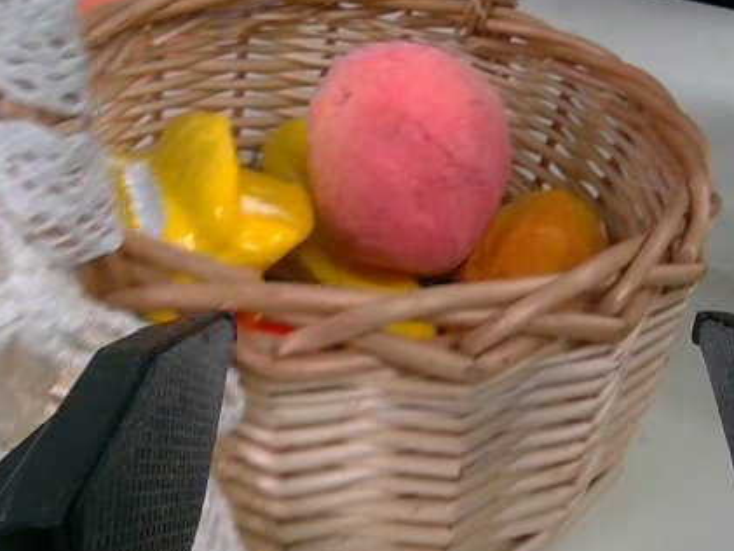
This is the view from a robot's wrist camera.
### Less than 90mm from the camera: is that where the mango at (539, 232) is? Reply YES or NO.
NO

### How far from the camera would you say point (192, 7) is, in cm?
24cm

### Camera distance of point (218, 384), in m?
0.10m

